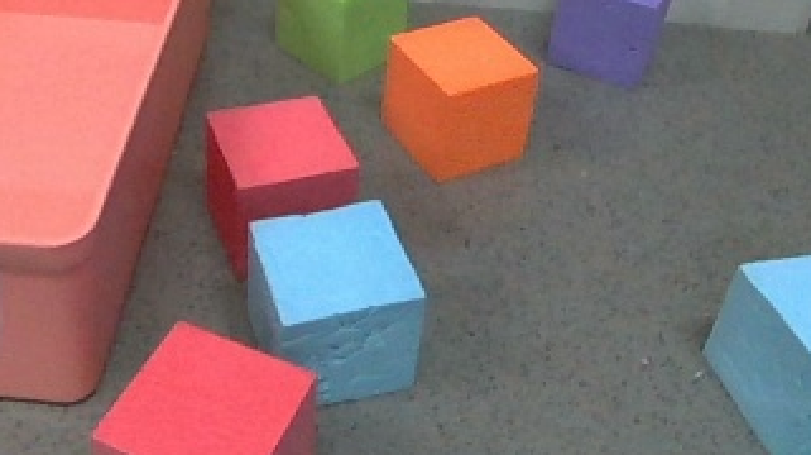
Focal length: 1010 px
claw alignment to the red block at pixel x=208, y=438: 0.047 meters left and 0.205 meters down
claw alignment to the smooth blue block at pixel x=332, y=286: 0.004 meters left and 0.204 meters down
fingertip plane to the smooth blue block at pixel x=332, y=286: 0.235 meters
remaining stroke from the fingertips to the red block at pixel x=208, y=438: 0.158 meters
